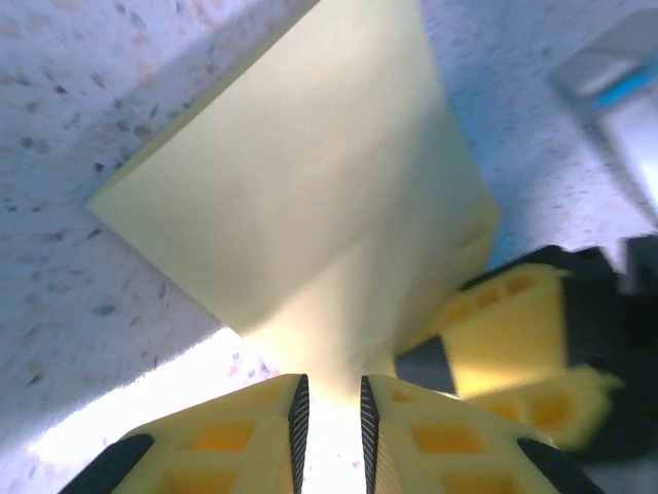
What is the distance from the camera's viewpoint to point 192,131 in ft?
0.299

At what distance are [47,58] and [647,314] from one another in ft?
0.516

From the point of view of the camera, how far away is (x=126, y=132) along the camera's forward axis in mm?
84

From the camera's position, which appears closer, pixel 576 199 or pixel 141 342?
pixel 141 342

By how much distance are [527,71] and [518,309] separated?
0.091 metres

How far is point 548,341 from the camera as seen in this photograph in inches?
4.95

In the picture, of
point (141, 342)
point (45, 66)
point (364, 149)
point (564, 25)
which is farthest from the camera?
point (564, 25)

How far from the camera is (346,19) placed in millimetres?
105

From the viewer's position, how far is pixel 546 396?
3.68 inches

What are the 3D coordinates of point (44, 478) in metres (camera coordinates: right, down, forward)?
(-0.066, 0.054, 0.092)

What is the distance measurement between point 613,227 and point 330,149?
0.195 m

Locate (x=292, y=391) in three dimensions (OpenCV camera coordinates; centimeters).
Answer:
(-0.7, 2.8, 7.8)

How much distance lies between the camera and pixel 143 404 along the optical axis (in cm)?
10.0

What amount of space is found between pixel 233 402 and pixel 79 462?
0.174 feet

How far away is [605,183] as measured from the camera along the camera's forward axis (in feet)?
0.672

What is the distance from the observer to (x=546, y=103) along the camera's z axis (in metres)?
0.161

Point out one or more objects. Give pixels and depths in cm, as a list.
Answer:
- speckled grey desk (62,257): 8.3 cm

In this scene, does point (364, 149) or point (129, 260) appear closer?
point (129, 260)
